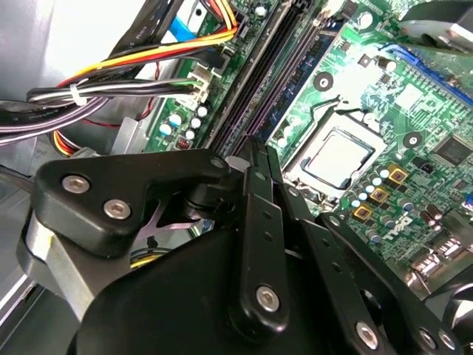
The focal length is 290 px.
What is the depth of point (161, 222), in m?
0.11
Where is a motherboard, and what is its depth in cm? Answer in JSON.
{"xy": [362, 109], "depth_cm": 18.6}
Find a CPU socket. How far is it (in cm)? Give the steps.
Pixel: (342, 147)
Edge pixels: (312, 187), (361, 122)
Span in the image = sqrt((361 - 312)**2 + (187 - 122)**2) = 81 px
Real span ~ 5.5 cm
Depth = focal length * real span / span in the image = 290 * 5.5 / 81 = 19.7 cm
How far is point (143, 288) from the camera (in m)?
0.06
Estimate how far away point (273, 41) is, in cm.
16.3
